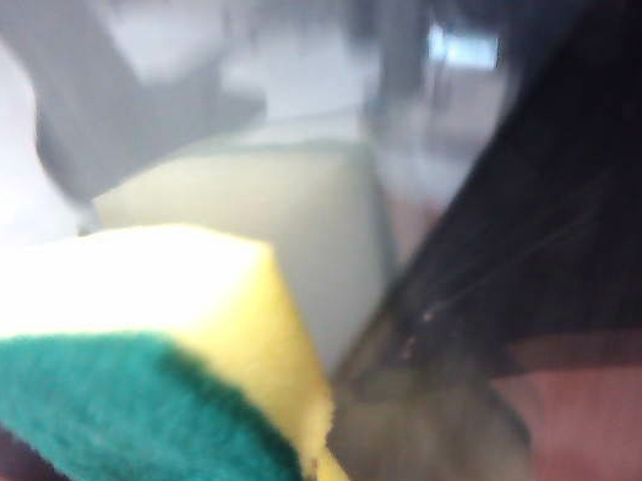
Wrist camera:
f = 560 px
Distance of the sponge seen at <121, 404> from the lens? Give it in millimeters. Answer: Roughly 104 millimeters from the viewpoint.
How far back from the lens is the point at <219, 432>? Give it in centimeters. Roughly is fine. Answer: About 10 centimeters from the camera.
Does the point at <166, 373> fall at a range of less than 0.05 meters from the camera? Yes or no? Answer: No.
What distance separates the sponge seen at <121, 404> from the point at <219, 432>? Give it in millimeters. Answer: 20 millimeters
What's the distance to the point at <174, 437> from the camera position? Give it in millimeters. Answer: It's about 104 millimeters away.
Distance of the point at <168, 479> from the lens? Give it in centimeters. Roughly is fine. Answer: Close to 11 centimeters.
